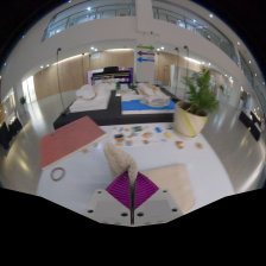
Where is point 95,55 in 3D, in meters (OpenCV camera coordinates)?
(-1.981, -4.080, 4.044)

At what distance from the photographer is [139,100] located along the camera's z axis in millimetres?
878

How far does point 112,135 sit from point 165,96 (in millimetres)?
523

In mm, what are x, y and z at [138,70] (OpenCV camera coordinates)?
(172, -2057, 3015)

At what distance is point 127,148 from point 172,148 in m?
0.199

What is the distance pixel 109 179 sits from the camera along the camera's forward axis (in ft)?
1.035

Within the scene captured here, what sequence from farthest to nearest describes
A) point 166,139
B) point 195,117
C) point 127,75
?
1. point 127,75
2. point 166,139
3. point 195,117

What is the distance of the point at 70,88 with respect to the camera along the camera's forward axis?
188.76 inches

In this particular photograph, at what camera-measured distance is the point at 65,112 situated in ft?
2.444

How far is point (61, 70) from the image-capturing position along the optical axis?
397.5 centimetres

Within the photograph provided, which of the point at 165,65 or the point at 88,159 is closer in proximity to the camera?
the point at 88,159

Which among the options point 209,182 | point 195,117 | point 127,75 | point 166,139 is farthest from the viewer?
point 127,75

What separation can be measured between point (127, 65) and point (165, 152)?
562.6 cm

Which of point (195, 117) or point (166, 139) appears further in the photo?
point (166, 139)

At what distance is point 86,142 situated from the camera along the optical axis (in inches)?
17.43

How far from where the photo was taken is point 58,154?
14.66 inches

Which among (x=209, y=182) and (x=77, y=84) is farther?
(x=77, y=84)

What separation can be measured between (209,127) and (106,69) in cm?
372.5

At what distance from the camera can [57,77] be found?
4.140m

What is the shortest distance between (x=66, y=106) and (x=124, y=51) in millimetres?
3973

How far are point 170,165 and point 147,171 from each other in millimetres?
85

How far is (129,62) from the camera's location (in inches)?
180.63

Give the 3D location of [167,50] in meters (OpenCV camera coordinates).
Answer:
(1.820, -4.287, 3.878)
